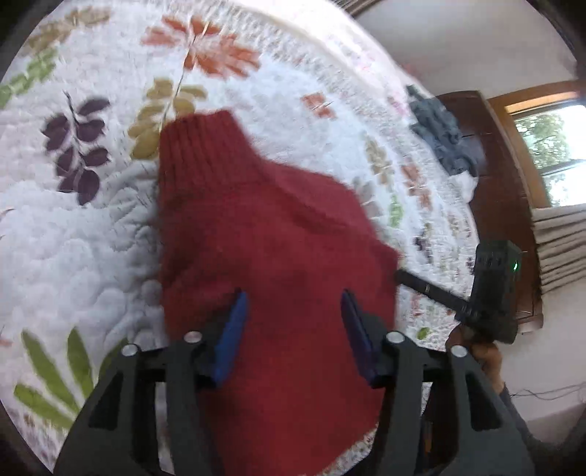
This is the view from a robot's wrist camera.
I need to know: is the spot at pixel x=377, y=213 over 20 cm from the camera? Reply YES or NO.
YES

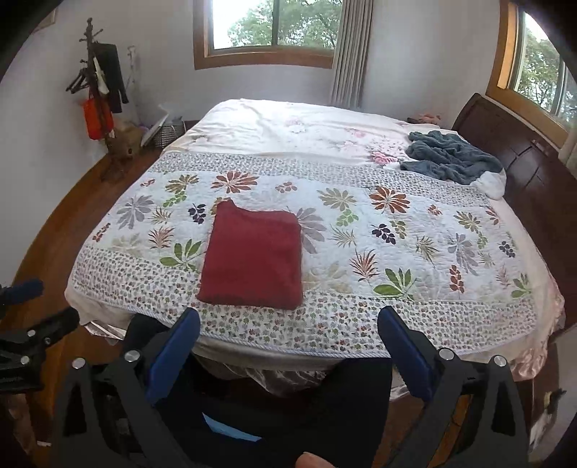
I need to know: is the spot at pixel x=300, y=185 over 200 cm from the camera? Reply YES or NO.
NO

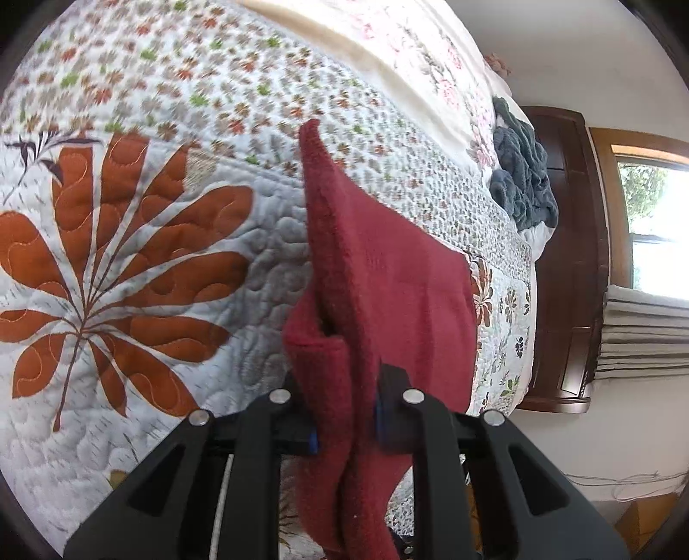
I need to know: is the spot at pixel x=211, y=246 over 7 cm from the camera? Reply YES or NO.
YES

